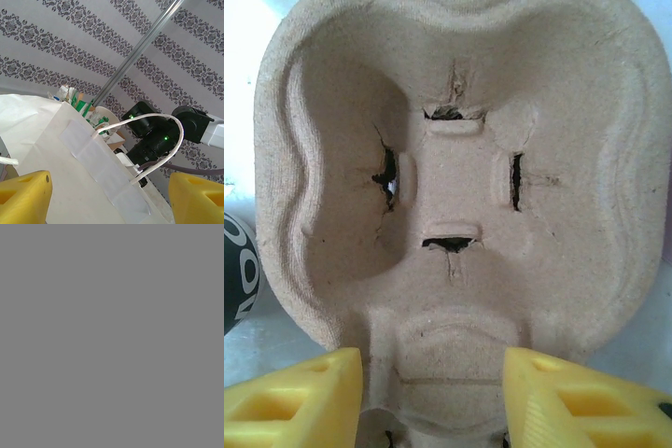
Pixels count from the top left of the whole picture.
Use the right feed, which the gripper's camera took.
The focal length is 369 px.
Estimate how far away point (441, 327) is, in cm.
9.7
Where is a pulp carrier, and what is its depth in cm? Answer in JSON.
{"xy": [458, 187], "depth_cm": 13.2}
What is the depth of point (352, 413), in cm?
8.5
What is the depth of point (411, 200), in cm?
13.1
